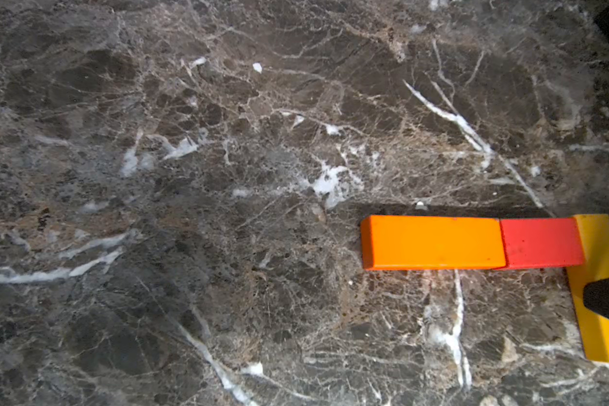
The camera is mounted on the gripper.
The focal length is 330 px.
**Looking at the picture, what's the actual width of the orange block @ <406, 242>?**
Roughly 30 millimetres.

